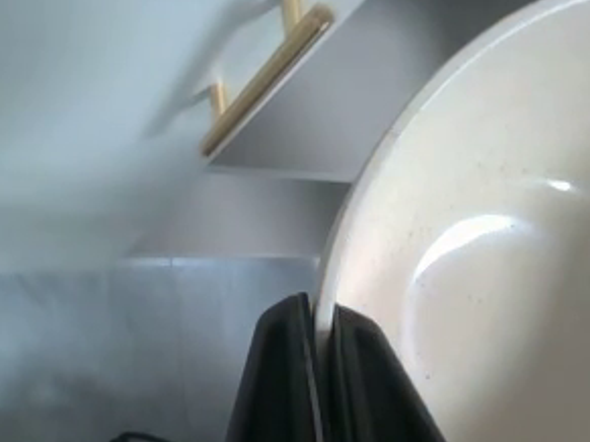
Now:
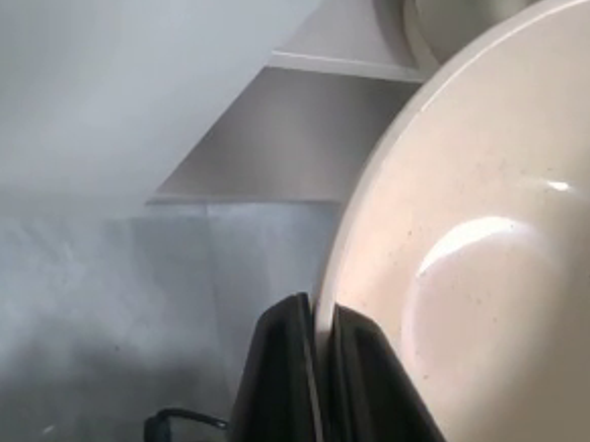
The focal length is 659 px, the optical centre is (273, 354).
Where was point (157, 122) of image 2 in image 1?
[116, 216]
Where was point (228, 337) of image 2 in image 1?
[188, 371]
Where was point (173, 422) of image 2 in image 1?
out of view
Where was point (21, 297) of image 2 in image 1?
[10, 336]
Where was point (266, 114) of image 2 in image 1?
[222, 185]
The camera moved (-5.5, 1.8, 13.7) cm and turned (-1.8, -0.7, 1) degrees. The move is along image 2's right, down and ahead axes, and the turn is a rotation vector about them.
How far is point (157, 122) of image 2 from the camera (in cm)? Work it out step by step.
Same point in image 1: (116, 216)
Lens distortion: small
With the camera's turn undone = (116, 216) rotated by (1.8, 0.7, -1) degrees = (121, 197)
Disparity in y = 197 - 122 = 75 px
Pixels from centre = 197 - 354 = -157 px
Depth = (focal length · move down - pixels from centre · move ahead) / disparity = (659 · 1.8 - (-157) · 13.7) / 75 = (1186.2 - (-2150.9)) / 75 = 3337.1 / 75 = 44.5 cm
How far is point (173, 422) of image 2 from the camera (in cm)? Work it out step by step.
Same point in image 1: out of view, so can't triangulate
Depth by eye ≈ 60.1 cm
